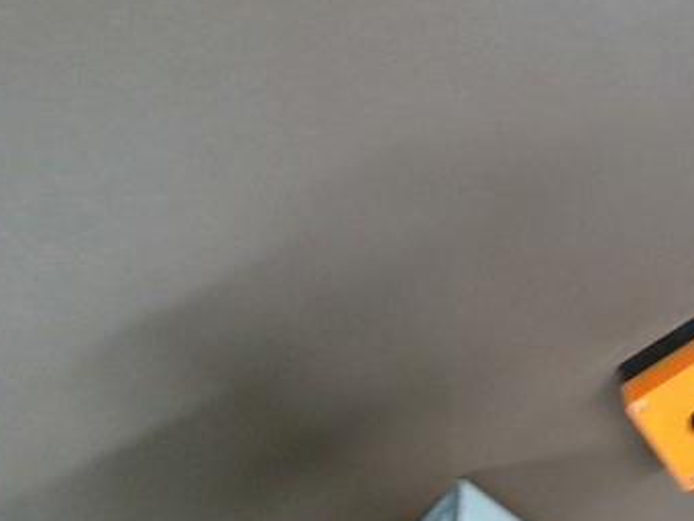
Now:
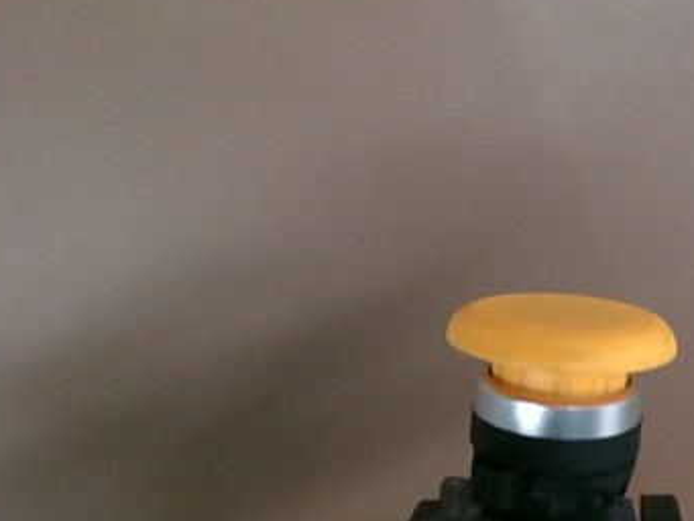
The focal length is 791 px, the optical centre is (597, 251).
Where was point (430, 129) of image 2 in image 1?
out of view
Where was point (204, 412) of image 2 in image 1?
[302, 202]
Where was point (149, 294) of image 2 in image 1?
[251, 99]
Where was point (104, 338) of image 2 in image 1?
[215, 140]
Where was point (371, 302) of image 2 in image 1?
[437, 98]
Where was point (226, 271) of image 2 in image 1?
[315, 76]
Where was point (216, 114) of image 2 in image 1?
out of view
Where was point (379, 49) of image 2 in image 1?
out of view
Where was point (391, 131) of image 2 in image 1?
out of view
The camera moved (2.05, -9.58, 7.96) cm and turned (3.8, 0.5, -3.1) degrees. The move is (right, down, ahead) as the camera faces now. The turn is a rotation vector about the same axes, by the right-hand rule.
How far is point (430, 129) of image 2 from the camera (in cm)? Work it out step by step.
Same point in image 1: out of view, so can't triangulate
Estimated depth: about 40.4 cm
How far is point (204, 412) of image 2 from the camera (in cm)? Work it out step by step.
Same point in image 1: (302, 202)
Lens distortion: small
With the camera's turn undone = (302, 202) rotated by (-3.8, -0.5, 3.1) degrees = (297, 238)
Parallax in y = 238 - 412 = -174 px
Pixels from centre = 238 - 251 = -13 px
Depth = (focal length * move down - pixels from centre * move ahead) / parallax = (791 * (-9.58) - (-13) * 7.96) / (-174) = (-7577.78 - (-103.48)) / (-174) = -7474.3 / (-174) = 43.0 cm
